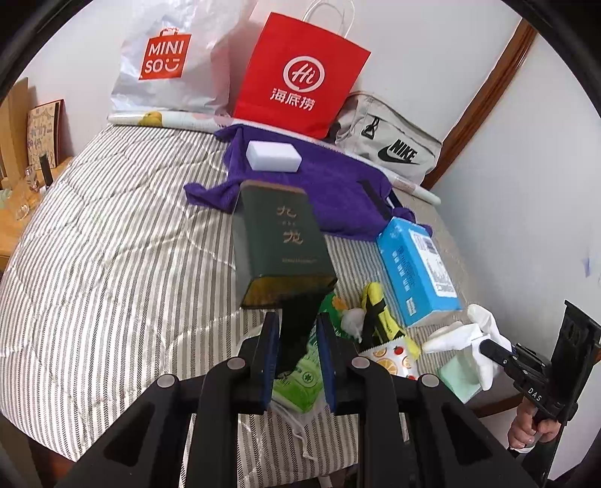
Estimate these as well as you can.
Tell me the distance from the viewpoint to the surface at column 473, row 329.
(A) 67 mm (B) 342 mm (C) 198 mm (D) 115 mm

C

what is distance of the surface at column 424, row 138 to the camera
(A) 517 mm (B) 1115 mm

A

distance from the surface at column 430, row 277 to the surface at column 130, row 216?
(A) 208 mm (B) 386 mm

B

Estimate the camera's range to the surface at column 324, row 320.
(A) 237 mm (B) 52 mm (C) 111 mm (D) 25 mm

C

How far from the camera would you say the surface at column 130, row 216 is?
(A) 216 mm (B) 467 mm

A

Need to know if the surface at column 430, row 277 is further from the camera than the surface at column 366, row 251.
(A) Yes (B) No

B

